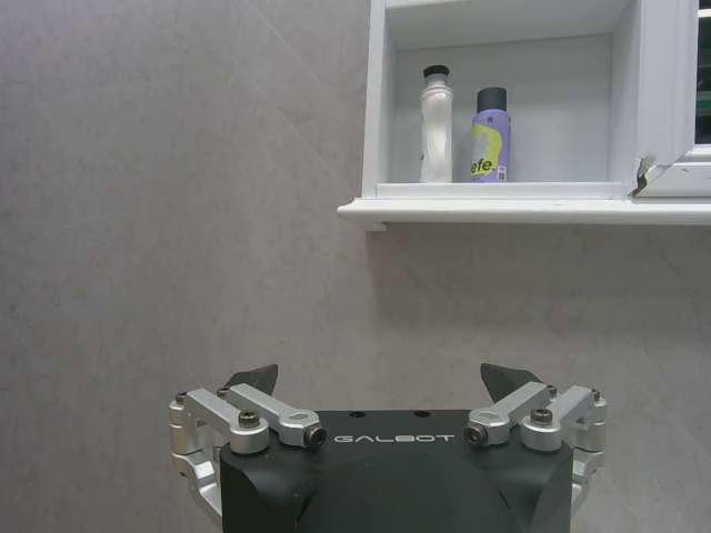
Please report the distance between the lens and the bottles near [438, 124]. Approximately 0.504 m.
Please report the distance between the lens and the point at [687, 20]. Approximately 0.404 m.
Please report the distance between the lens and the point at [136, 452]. Approximately 0.677 m.
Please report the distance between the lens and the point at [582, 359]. Approximately 0.520 m.
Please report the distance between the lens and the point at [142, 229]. Approximately 0.688 m.
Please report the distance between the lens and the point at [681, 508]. Approximately 0.488 m.
